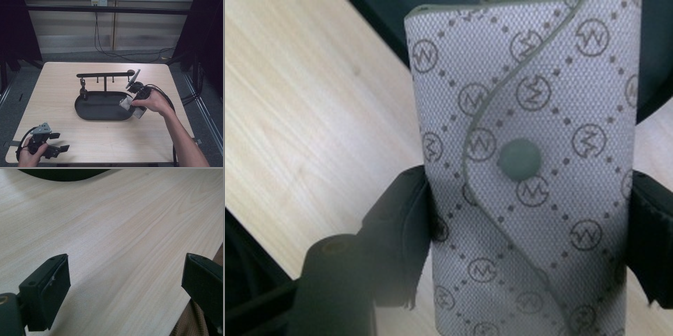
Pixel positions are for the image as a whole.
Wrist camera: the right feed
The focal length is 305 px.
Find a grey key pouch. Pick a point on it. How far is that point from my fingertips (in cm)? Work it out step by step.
Where the fingertips would meet: pixel (517, 185), depth ≈ 11.2 cm
Grey key pouch: pixel (526, 168), depth ≈ 7.2 cm
Forward = object depth − fingertip depth = 7.2 − 11.2 = -4.0 cm
Right of the fingertips ≈ -0.1 cm
Down from the fingertips ≈ -0.6 cm
Distance = √(forward² + right² + down²) = √((-4.0)² + (-0.1)² + (-0.6)²) = 4.0 cm
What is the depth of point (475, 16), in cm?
6.7
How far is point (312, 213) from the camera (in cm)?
22.0
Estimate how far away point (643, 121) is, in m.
0.176
